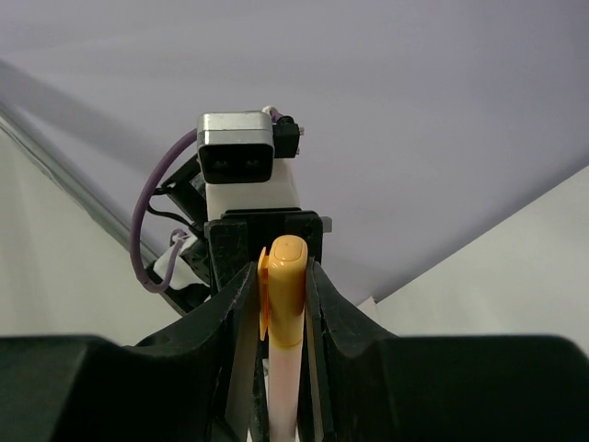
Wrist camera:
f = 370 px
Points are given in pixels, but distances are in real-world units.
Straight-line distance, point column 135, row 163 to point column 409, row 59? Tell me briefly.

About 53.4 centimetres apart.

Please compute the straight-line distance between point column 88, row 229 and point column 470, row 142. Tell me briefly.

About 72.1 centimetres, straight-line.

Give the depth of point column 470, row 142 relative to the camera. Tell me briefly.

Roughly 65.8 centimetres from the viewpoint.

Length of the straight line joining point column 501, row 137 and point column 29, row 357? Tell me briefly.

Looks like 75.2 centimetres.

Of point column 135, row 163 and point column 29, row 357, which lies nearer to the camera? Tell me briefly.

The closer one is point column 29, row 357.

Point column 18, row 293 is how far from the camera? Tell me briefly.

67.1 centimetres, roughly.

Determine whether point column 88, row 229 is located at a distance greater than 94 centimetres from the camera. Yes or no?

No

